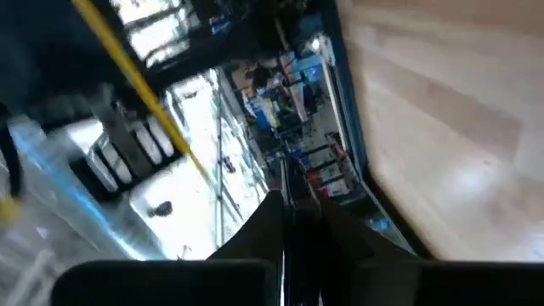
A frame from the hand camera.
depth of the point at x=293, y=229
Measure in millimetres. Reply in plain English.
Answer:
Roughly 78 mm.
Which one is closer to the lens, the point at x=410, y=251 or the point at x=303, y=83, in this image? Reply in plain English.
Answer:
The closer one is the point at x=410, y=251.
Quick one: depth of the point at x=251, y=287, in millimetres? Reply in plain English.
Answer:
Estimated at 35 mm.
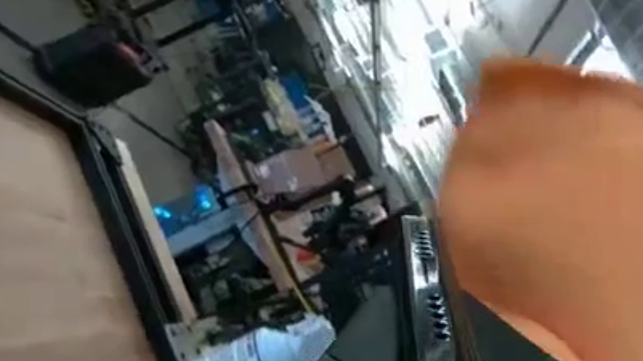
depth of the point at x=555, y=222
Measure in millimetres. Reply in plain English.
Answer:
Roughly 153 mm.
Which one is closer to the lens, the point at x=90, y=135 or the point at x=427, y=289, in this image? Reply in plain English.
Answer:
The closer one is the point at x=427, y=289.
Quick one: depth of the point at x=289, y=63, in millimetres? Reply in plain English.
Answer:
Estimated at 5383 mm.
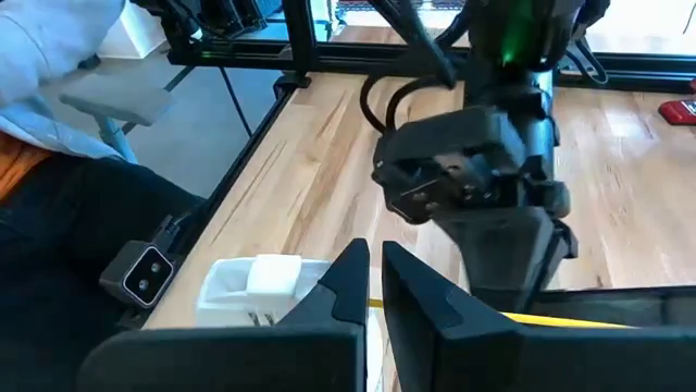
depth of the point at x=343, y=37
Measure in millimetres. Reply in plain English.
Answer:
Roughly 654 mm.
Which one is closer to the lens, the point at x=401, y=262 or the point at x=433, y=317, in this image? Reply in plain English.
Answer:
The closer one is the point at x=433, y=317.
Quick one: depth of the point at x=327, y=231, in millimetres? Reply in plain English.
Answer:
Estimated at 374 mm.
